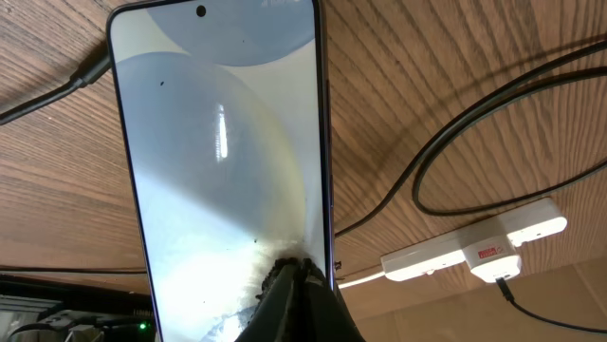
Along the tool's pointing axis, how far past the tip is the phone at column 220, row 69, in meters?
approximately 0.026 meters
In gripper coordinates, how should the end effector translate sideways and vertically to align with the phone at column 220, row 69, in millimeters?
left by 24 millimeters / up by 59 millimeters
